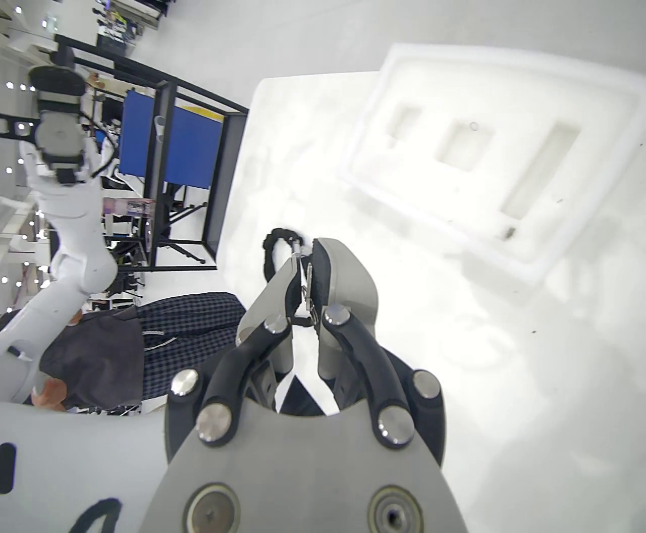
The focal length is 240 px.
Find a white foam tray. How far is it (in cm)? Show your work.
Pixel: (498, 149)
Endpoints: (440, 230), (538, 53)
Span in the image = sqrt((538 - 440)^2 + (230 - 53)^2) = 202 px
Physical span ≈ 20.0 cm
Distance = focal length * physical span / span in the image = 240 * 20.0 / 202 = 23.8 cm
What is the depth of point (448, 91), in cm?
27.8
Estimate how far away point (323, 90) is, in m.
0.480
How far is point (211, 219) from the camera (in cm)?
149.1
